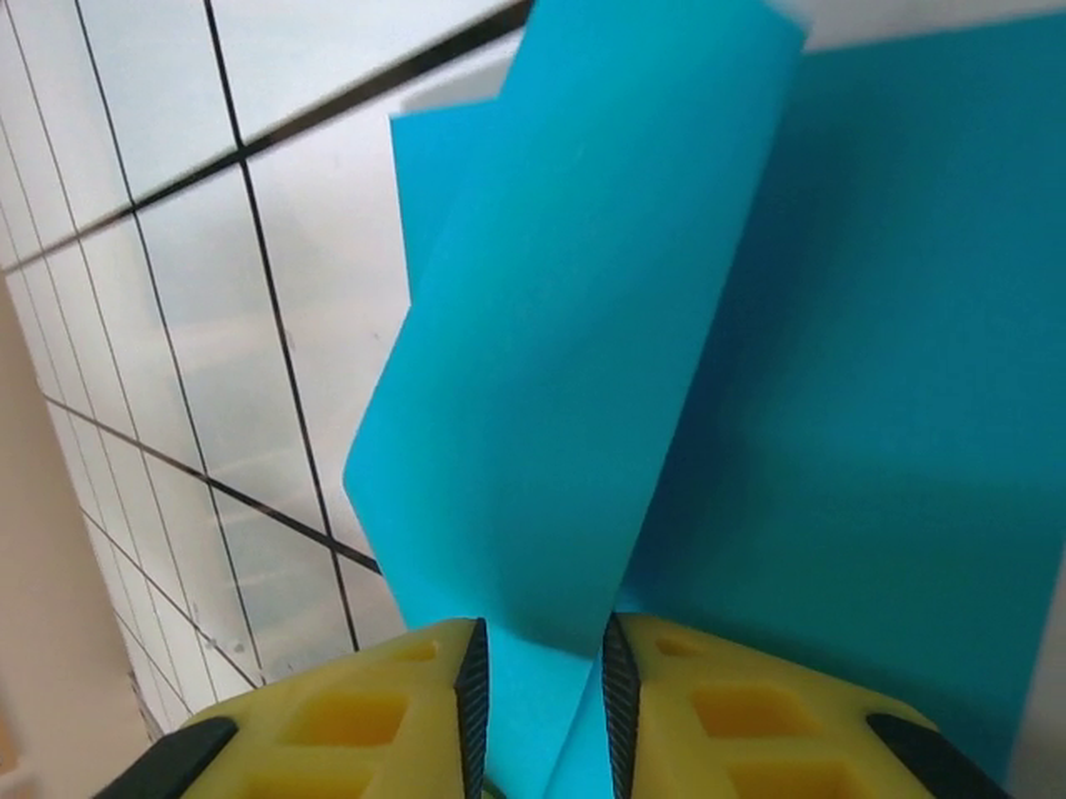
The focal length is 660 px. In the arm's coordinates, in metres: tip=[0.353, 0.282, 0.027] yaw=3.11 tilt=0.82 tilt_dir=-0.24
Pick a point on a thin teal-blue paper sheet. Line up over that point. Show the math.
Thin teal-blue paper sheet: at (512, 441)
Going straight down, the gripper lands at: (565, 637)
Gap right in the image ≈ -0.004 m
Gap up in the image ≈ 0.031 m
Image right, in the arm's axes = (cos(yaw), sin(yaw)) = (cos(3.11), sin(3.11)) = (-1.000, 0.032)
Image up, in the arm's axes = (-sin(yaw), cos(yaw)) = (-0.032, -1.000)
Move = gap right · image right + gap up · image up = -0.004 · (-1.000, 0.032) + 0.031 · (-0.032, -1.000) = (0.003, -0.031) m
Target = tip + move = (0.353, 0.282) + (0.003, -0.031) = (0.356, 0.251) m
Length of the move = √(0.003² + (-0.031)²) = 0.031 m
Lined up to begin with (within 0.02 m)? 0.031 ≥ 0.02, so no
